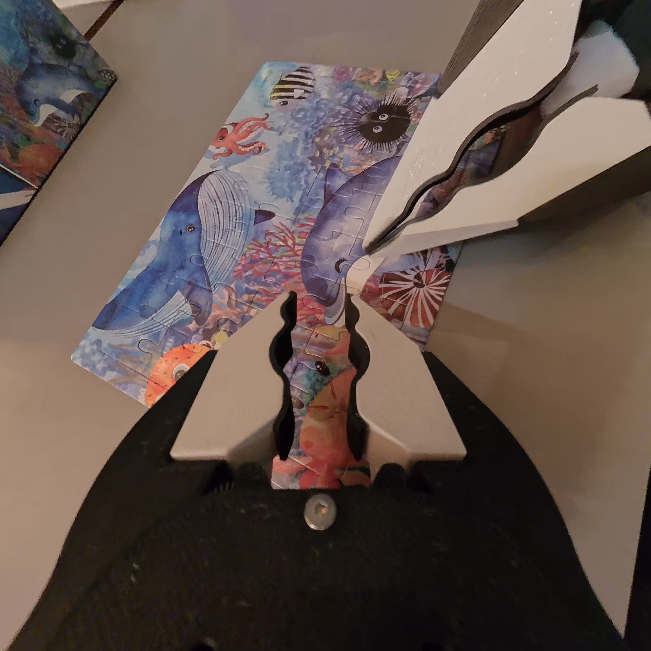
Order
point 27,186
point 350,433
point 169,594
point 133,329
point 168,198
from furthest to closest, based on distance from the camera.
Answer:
point 27,186
point 168,198
point 133,329
point 350,433
point 169,594

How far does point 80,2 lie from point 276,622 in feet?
2.148

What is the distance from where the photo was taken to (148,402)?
0.560 ft

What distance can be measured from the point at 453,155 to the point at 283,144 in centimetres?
15.6

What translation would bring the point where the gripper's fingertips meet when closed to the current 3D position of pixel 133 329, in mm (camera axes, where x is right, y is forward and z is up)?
(-133, 37, -17)

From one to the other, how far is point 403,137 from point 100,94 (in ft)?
1.050

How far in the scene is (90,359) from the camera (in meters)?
0.189

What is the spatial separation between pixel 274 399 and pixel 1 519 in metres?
0.224

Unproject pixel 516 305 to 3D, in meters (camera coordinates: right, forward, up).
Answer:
(0.103, 0.148, 0.011)

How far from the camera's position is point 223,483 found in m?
0.062

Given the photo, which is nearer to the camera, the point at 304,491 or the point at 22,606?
the point at 304,491

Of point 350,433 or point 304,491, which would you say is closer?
point 304,491

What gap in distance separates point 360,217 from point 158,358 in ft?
0.533

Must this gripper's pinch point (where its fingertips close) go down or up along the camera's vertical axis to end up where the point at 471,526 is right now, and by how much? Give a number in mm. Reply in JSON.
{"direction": "down", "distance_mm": 50}

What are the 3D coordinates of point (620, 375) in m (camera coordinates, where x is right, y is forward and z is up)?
(0.140, 0.129, -0.024)

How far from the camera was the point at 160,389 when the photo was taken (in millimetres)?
172

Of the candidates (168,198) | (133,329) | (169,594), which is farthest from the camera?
(168,198)

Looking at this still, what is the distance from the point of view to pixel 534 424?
0.130 meters

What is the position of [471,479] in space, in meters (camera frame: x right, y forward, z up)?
(0.032, 0.059, -0.033)

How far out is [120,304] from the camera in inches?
7.83

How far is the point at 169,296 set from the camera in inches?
7.58

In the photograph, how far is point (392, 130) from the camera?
199 mm

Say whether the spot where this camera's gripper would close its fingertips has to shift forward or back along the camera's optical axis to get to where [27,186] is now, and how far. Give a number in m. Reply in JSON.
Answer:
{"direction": "forward", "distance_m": 0.100}

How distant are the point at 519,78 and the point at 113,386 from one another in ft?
0.836

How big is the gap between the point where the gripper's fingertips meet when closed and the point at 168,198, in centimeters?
17.2

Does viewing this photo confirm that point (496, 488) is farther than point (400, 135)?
No

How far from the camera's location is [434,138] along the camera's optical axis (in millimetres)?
109
